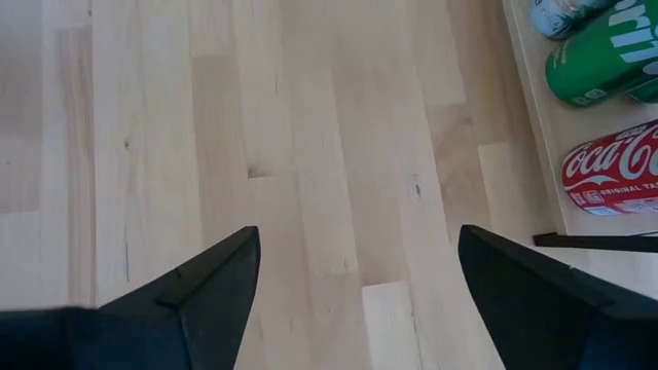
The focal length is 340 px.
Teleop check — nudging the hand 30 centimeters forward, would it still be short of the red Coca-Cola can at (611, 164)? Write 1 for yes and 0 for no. 0
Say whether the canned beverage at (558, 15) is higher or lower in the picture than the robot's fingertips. Higher
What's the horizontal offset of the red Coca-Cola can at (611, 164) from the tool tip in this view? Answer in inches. Right: 7.9 inches
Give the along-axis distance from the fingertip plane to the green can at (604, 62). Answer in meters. 0.175 meters
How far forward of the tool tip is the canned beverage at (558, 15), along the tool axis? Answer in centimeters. 23.6 centimeters
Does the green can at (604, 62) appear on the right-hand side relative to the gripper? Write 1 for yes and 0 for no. 1
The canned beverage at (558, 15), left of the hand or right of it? Right
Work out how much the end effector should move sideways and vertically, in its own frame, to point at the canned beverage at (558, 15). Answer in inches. Right: 7.7 inches / up: 3.7 inches
